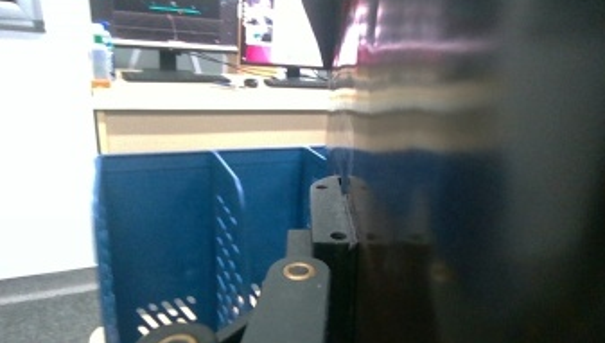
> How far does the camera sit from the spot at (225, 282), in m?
It's roughly 0.314 metres from the lens.
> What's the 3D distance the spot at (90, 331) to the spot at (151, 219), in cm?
The distance is about 123.1 centimetres.
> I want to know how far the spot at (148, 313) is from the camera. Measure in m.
Depth: 0.333 metres.
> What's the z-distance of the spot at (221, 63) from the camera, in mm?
Approximately 1913 millimetres.
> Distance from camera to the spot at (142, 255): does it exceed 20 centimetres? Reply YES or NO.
YES
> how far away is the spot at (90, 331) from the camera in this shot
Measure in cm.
127.4 centimetres.
